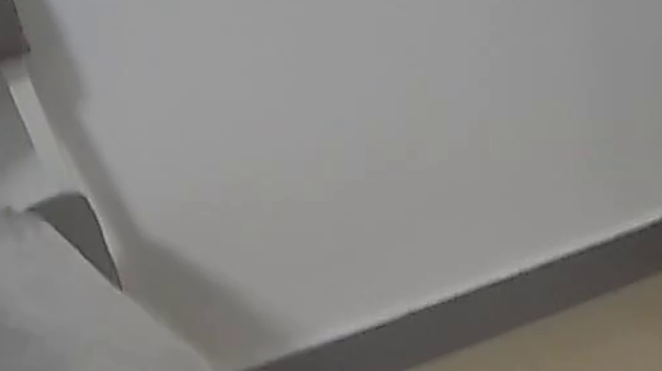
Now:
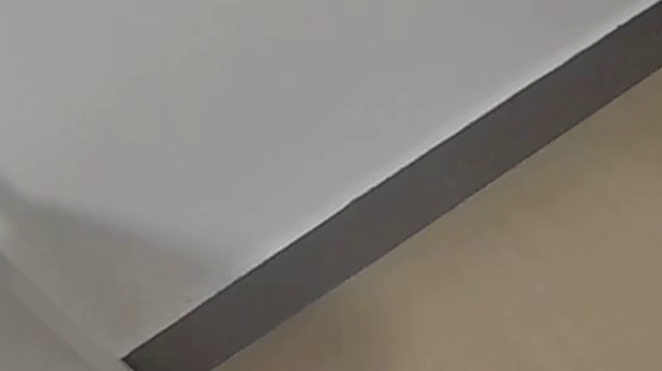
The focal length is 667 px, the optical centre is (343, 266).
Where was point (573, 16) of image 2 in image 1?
[627, 201]
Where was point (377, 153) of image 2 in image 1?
[439, 277]
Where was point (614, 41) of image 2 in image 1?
[653, 230]
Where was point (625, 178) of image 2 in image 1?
[640, 345]
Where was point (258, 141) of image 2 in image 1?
[347, 242]
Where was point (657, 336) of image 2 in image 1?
out of view
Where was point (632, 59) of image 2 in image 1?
out of view
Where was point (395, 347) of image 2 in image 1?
out of view
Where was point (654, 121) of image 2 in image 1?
out of view
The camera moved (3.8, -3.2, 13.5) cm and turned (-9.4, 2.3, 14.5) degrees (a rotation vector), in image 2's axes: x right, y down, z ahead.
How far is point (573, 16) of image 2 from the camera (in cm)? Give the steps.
Match in image 1: (627, 201)
Lens distortion: too large to triangulate
Depth ~ 76.1 cm
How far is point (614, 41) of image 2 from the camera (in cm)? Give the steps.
Match in image 1: (653, 230)
Lens distortion: too large to triangulate
Depth ~ 79.1 cm
